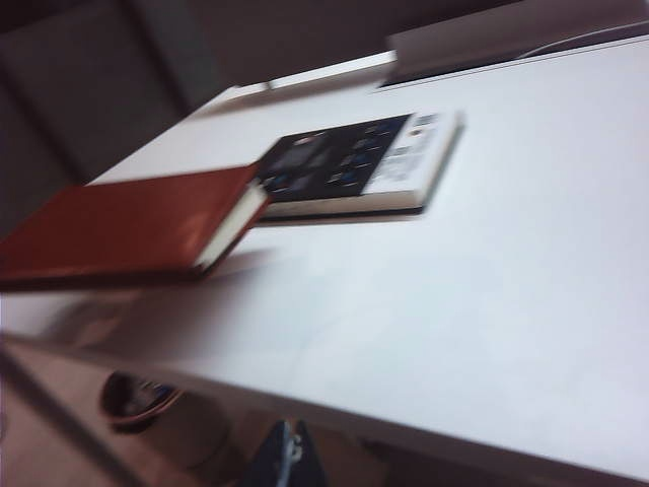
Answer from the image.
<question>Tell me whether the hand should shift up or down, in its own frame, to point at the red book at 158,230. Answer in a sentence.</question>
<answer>For pointing at the red book at 158,230, the required vertical shift in the gripper's own frame is down.</answer>
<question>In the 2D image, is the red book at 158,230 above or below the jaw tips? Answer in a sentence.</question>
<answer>In the 2D image, the red book at 158,230 is above the jaw tips.</answer>
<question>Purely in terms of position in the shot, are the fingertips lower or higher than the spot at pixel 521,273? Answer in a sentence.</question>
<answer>In the shot, the fingertips appear lower than the spot at pixel 521,273.</answer>
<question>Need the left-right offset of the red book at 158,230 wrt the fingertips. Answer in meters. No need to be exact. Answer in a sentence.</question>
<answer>Measured sideways from the fingers, the position of the red book at 158,230 is 0.13 meters left.</answer>
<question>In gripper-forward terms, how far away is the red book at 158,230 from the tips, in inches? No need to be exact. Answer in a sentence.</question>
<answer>The forward offset of the red book at 158,230 from the gripper's fingertips along the gripper's axis is 9 inches.</answer>
